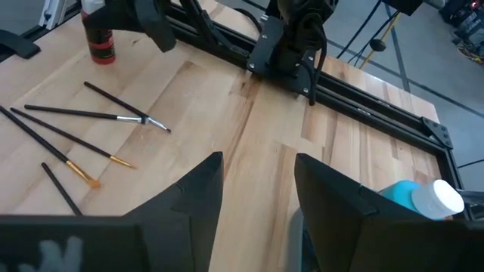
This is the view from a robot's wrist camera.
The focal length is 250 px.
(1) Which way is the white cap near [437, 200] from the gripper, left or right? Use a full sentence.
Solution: Relative to the end effector, the white cap near [437, 200] falls on the right.
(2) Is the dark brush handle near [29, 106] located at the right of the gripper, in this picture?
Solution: no
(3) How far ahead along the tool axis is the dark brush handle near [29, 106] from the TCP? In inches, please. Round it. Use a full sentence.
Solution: In the gripper's forward direction, the gap from the tips to the dark brush handle near [29, 106] measures 8in.
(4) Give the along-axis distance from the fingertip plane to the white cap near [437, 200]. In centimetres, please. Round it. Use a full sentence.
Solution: Projected onto the approach axis, the distance from the fingertips to the white cap near [437, 200] comes to 7cm.
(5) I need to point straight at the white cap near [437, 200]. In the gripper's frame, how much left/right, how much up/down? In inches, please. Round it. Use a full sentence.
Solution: Aligning the claw with the white cap near [437, 200] in the tool frame takes 6in right and 2in down.
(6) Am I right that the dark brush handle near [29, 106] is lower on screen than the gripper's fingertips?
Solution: No.
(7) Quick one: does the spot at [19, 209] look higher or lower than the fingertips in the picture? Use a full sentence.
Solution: The spot at [19, 209] is lower in the picture.
